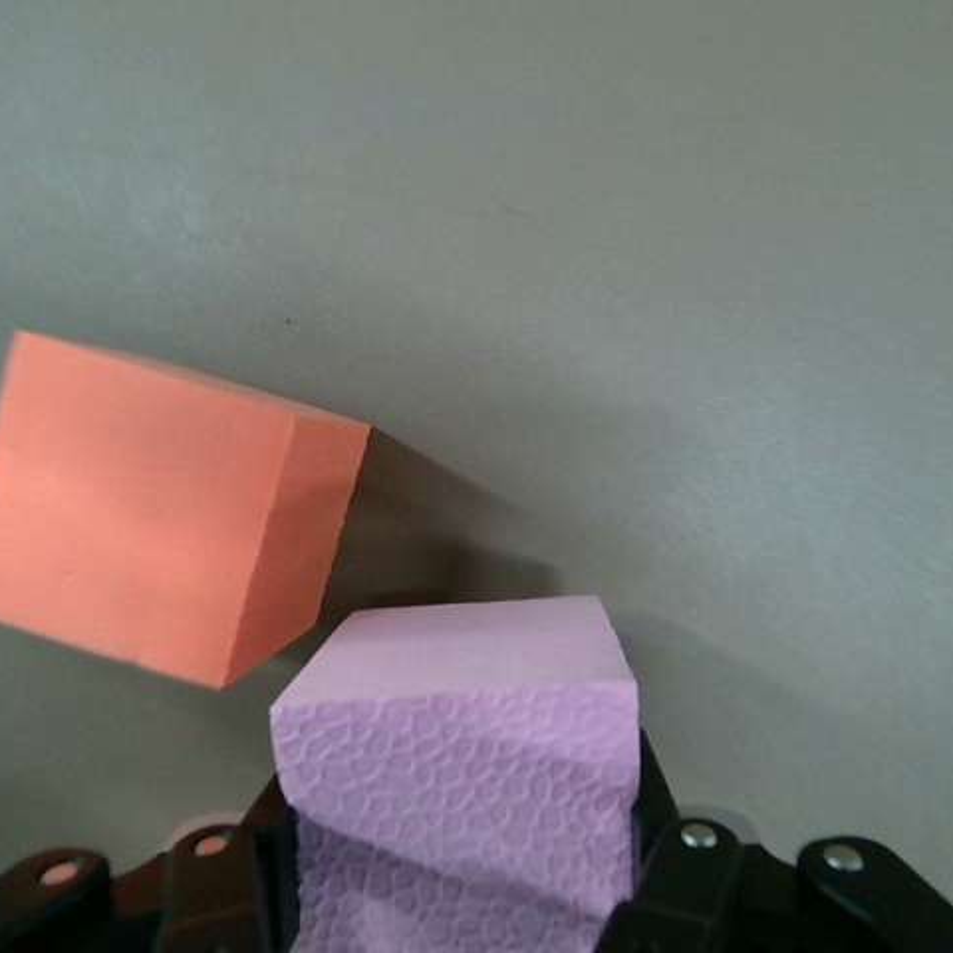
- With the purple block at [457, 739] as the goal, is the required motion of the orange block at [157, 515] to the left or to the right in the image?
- right
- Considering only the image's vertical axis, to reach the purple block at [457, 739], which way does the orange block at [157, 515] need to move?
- down
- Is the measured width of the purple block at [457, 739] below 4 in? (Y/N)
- Y
